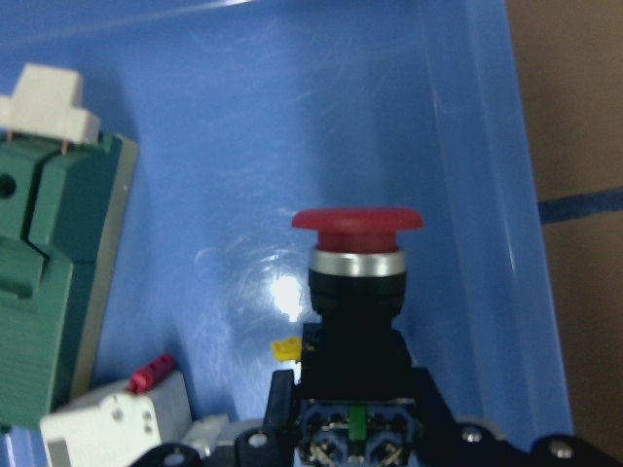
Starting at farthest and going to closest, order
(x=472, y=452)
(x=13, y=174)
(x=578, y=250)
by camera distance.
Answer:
(x=578, y=250) → (x=13, y=174) → (x=472, y=452)

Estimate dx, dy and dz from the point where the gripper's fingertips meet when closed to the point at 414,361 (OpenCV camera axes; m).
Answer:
(0.031, -0.002, 0.037)

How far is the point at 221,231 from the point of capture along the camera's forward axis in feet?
0.661

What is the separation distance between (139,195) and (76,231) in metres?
0.037

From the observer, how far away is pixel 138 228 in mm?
202

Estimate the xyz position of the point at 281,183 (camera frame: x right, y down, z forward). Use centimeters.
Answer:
(-1.4, -2.3, 20.1)

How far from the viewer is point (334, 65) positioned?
0.655 ft

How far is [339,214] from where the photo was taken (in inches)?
4.79

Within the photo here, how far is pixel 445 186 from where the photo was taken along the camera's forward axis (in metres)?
0.197

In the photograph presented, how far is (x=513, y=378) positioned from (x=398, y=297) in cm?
8.3

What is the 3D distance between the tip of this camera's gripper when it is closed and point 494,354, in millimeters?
67

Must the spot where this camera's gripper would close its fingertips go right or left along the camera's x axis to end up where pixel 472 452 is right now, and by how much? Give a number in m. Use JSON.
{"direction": "right", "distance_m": 0.024}

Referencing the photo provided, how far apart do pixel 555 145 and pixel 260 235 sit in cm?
13.5

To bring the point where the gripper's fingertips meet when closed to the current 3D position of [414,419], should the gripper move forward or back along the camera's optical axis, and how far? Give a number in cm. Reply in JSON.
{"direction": "back", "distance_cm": 3.4}

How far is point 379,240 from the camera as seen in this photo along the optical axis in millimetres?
123

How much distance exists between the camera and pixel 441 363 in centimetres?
19.7

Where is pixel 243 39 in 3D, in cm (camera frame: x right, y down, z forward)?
(-3.1, -8.7, 20.1)

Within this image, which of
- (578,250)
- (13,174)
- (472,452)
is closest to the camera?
(472,452)

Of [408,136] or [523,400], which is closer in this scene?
[523,400]

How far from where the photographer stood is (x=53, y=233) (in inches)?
6.24

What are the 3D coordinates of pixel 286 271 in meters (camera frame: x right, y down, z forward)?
(-0.012, 0.016, 0.201)

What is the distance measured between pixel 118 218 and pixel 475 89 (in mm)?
157

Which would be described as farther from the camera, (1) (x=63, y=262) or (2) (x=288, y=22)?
(2) (x=288, y=22)

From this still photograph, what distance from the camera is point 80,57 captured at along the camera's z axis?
204 millimetres

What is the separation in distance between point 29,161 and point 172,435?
11.6 centimetres

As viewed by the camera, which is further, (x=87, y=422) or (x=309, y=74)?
(x=309, y=74)

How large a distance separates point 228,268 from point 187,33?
10.7 centimetres
